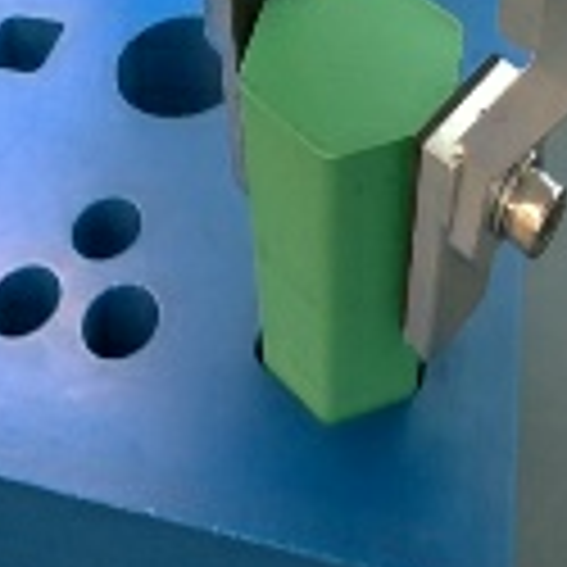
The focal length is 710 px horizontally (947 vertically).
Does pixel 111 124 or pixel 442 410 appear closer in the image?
pixel 442 410

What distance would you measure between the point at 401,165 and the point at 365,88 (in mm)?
12

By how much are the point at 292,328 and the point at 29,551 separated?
0.081 meters

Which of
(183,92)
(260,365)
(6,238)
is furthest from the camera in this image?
(183,92)

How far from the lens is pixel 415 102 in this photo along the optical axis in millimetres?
122

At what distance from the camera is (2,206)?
0.672 ft

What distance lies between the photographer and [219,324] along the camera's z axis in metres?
0.174

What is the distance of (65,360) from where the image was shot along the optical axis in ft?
0.564

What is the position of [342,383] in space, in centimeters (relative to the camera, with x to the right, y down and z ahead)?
(1.2, 1.6, 14.8)

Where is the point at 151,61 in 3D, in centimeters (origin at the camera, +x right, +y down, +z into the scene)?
(-4.6, -5.8, 25.7)

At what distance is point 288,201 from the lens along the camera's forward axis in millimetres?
129

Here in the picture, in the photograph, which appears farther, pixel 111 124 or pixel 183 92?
pixel 183 92

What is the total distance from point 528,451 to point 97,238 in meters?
0.137

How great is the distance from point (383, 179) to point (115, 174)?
0.111 meters

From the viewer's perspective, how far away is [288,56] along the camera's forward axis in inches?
5.06

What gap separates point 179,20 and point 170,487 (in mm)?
144

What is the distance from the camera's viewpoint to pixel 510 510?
0.145 metres

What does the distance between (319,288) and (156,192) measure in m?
0.084

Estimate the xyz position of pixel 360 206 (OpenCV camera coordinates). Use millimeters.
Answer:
(13, -10, 123)

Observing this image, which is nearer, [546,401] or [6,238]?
[6,238]

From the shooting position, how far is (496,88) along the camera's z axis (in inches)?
4.65

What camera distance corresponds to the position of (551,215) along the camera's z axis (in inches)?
4.36

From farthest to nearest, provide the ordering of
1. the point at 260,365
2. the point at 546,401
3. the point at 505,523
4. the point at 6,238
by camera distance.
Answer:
the point at 546,401 > the point at 6,238 > the point at 260,365 > the point at 505,523
